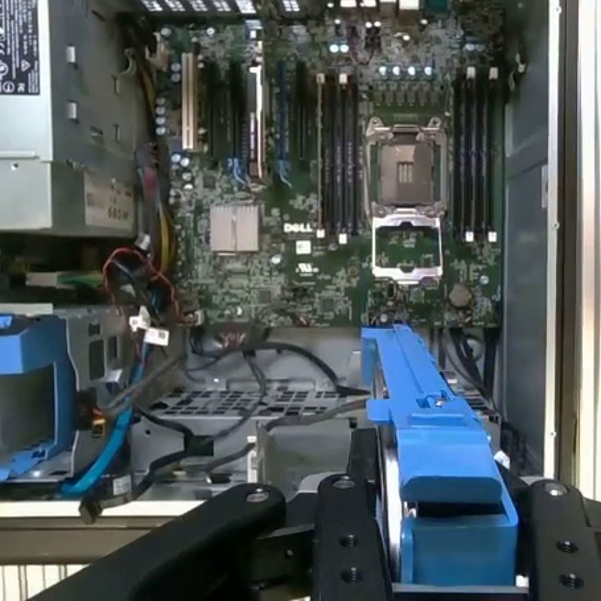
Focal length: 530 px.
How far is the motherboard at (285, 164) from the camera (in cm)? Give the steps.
Physical span ≈ 30.9 cm
Endpoints: (169, 164), (502, 164)
Span in pixels = 502 - 169 = 333 px
Distance = focal length · physical span / span in pixels = 530 · 30.9 / 333 = 49.2 cm
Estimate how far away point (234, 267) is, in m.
0.493
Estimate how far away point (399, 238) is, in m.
0.492
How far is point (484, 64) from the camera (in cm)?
48.2
